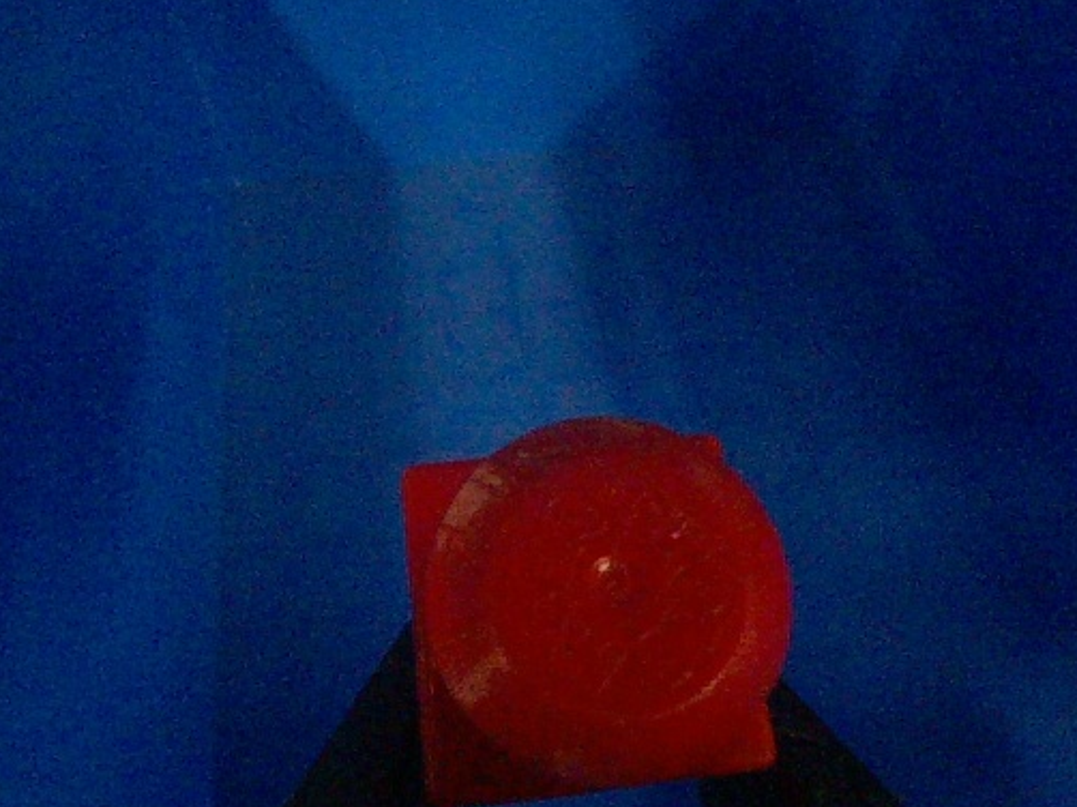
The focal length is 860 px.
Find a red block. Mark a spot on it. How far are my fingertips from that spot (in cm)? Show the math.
Where the fingertips would meet: pixel (566, 646), depth ≈ 10.1 cm
Red block: pixel (606, 595), depth ≈ 6.8 cm
Forward = object depth - fingertip depth = 6.8 - 10.1 = -3.3 cm
Right of the fingertips ≈ 0.0 cm
Down from the fingertips ≈ -1.2 cm
Distance = sqrt(forward^2 + right^2 + down^2) = sqrt((-3.3)^2 + 0.0^2 + (-1.2)^2) = 3.5 cm
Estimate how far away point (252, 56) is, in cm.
33.9
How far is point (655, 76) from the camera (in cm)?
37.5
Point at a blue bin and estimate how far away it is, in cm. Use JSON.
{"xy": [239, 222], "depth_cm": 37.3}
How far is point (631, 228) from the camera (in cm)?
37.7
